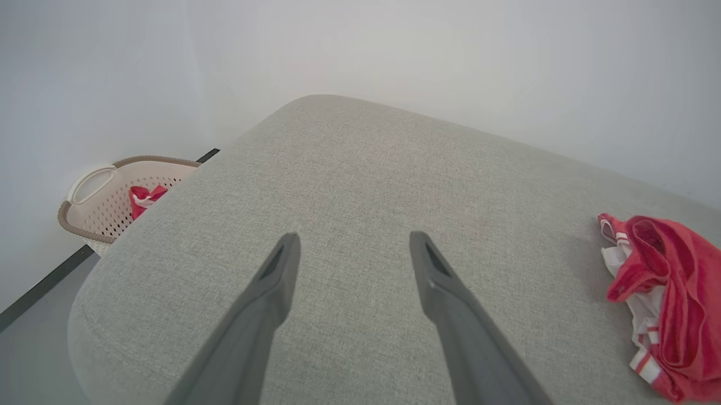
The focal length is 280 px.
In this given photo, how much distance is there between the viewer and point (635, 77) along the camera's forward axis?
0.447 metres

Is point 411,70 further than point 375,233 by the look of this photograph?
Yes

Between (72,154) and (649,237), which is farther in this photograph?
(72,154)

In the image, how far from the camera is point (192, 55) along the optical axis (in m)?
0.701

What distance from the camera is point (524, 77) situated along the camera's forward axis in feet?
1.659

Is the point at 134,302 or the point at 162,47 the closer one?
the point at 134,302

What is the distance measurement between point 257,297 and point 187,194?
0.252 m

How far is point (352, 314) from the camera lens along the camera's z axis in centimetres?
21.6

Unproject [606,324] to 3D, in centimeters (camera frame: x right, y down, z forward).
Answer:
(21.1, 10.9, 22.3)

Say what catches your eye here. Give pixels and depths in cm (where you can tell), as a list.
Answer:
- basket (90,185): 53.4 cm
- garment (671,292)

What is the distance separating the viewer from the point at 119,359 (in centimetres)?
17.7

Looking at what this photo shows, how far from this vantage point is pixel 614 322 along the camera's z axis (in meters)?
0.224

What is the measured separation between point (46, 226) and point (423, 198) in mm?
660

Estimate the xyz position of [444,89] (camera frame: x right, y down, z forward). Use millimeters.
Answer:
(178, -217, 565)

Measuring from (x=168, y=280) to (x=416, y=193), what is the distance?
0.244 meters

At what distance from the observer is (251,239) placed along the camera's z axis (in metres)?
0.248

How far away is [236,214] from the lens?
0.265m

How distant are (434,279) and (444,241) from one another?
0.194 metres
